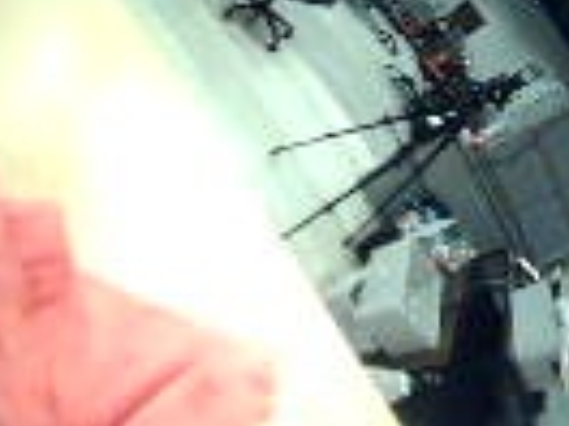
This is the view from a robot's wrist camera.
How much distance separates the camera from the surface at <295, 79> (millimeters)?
Depth: 2351 millimeters.
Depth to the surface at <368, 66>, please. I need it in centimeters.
Roughly 390.6 centimeters from the viewpoint.
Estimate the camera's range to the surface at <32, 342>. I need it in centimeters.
Approximately 14.1 centimeters.
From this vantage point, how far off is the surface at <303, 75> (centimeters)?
Approximately 249.3 centimeters.
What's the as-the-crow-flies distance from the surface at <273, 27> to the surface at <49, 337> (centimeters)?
Somewhere around 264.9 centimeters.
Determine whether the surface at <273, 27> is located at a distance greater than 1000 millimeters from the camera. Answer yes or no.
Yes
